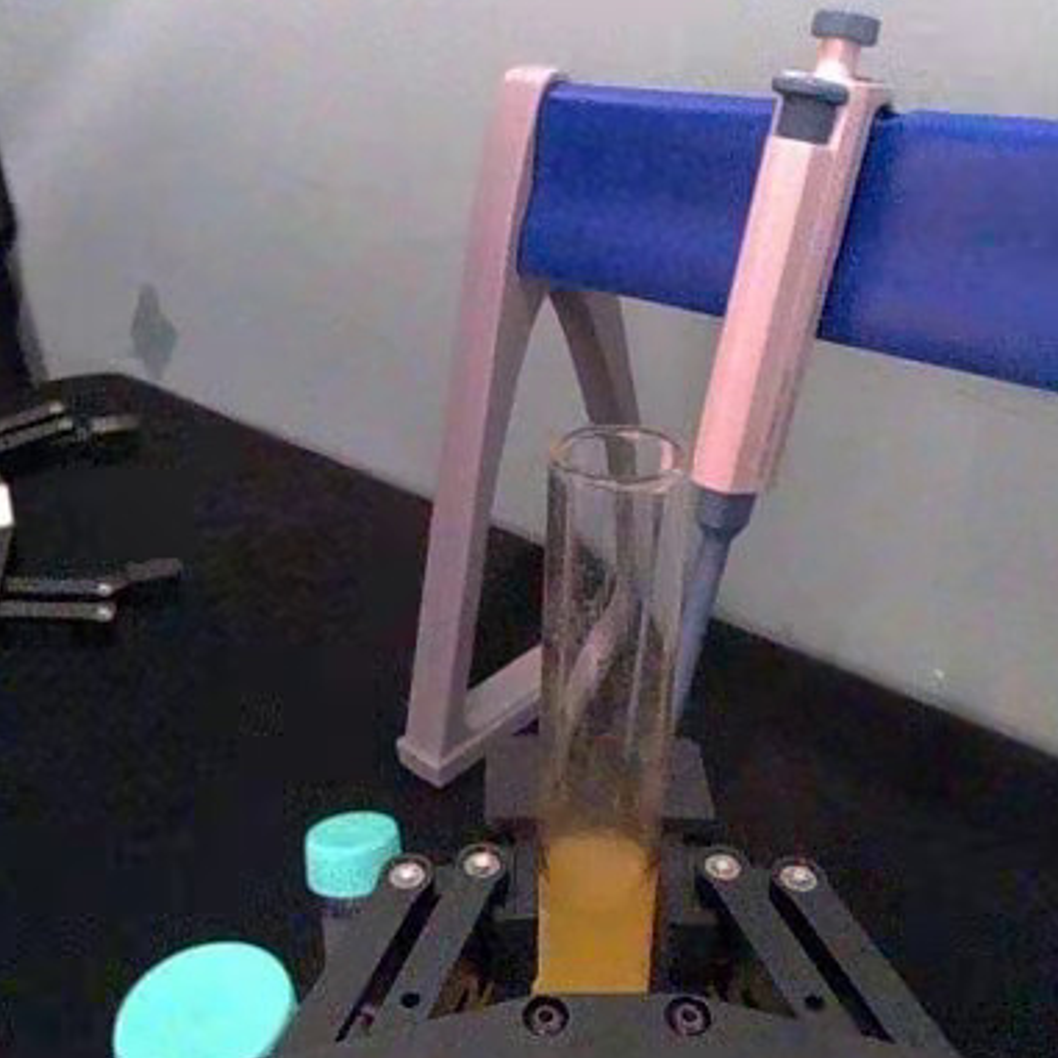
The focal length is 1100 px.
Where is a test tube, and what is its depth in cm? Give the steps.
Pixel: (615, 548)
Endpoints: (543, 706), (671, 713)
Size in pixels = √((671 - 543)² + (713 - 706)²) = 128 px
Actual size ≈ 1.5 cm
Depth = focal length · actual size / size in pixels = 1100 · 1.5 / 128 = 12.9 cm
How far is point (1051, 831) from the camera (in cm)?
41.3
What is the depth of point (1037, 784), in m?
0.436
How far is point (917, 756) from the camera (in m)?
0.454
